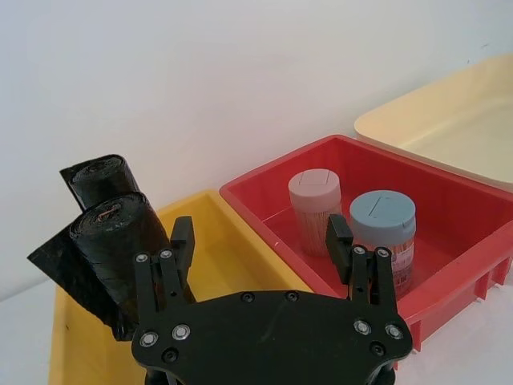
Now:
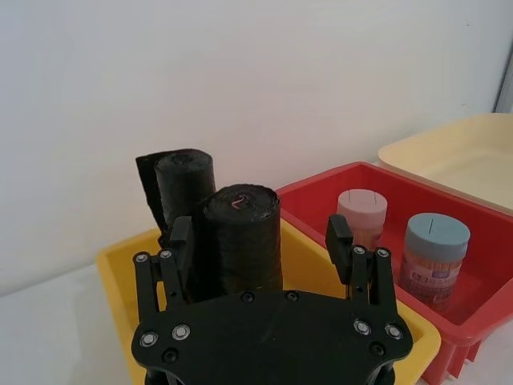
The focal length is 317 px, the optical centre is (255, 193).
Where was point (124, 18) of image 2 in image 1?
[50, 31]
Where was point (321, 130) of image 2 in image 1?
[296, 106]
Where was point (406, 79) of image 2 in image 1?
[395, 32]
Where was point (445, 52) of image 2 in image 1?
out of view
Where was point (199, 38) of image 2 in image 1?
[133, 36]
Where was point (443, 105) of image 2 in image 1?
[452, 53]
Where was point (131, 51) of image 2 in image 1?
[66, 63]
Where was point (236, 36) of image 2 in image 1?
[174, 26]
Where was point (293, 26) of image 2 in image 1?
[239, 1]
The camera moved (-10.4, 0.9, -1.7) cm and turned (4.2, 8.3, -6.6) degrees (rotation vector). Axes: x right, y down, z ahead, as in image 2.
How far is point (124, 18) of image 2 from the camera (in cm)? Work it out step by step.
Same point in image 1: (50, 31)
Lens distortion: small
Without the rotation = (50, 31) rotated by (-4.2, -8.3, 6.6) degrees = (9, 18)
Shift in x = 9 - 124 = -115 px
Pixels from centre = 9 - 255 = -246 px
Depth = (focal length * move right - pixels from centre * move ahead) / shift = (317 * (-10.4) - (-246) * (-1.7)) / (-115) = (-3296.8 - 418.2) / (-115) = -3715 / (-115) = 32.3 cm
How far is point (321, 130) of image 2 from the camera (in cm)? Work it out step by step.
Same point in image 1: (296, 106)
Lens distortion: small
Without the rotation = (296, 106) rotated by (-4.2, -8.3, 6.6) degrees = (258, 134)
Shift in x = 258 - 321 = -63 px
Pixels from centre = 258 - 255 = 3 px
Depth = (focal length * move right - pixels from centre * move ahead) / shift = (317 * (-10.4) - 3 * (-1.7)) / (-63) = (-3296.8 - (-5.1)) / (-63) = -3291.7 / (-63) = 52.2 cm
